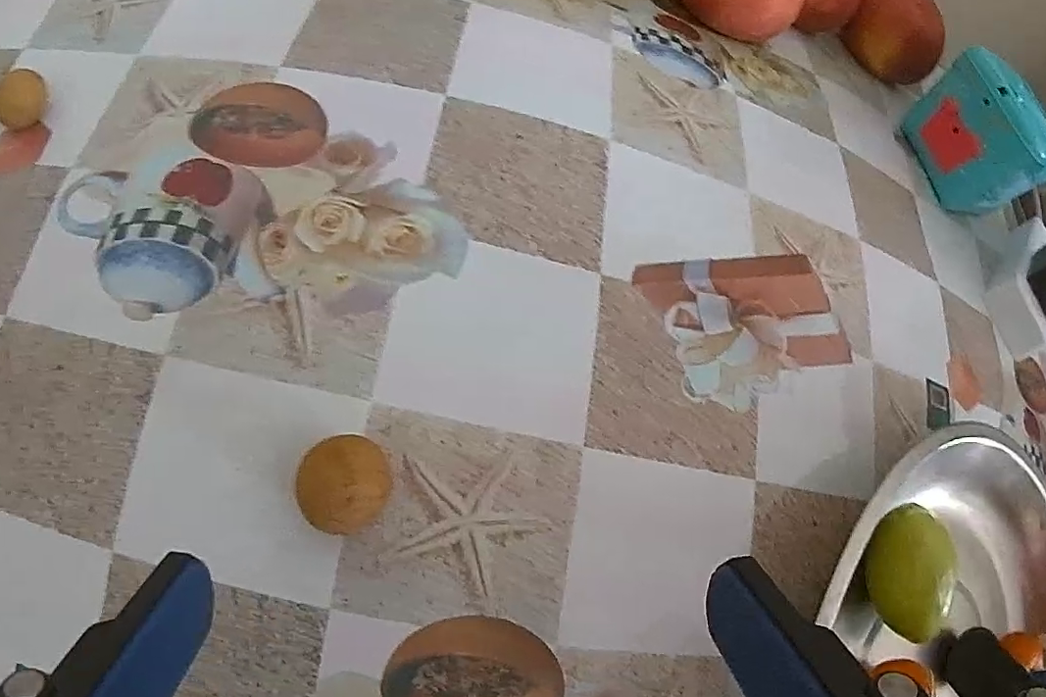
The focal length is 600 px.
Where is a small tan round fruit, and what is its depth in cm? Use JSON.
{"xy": [342, 483], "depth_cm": 14.3}
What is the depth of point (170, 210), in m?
0.180
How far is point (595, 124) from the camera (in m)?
0.218
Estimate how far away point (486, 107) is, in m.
0.211
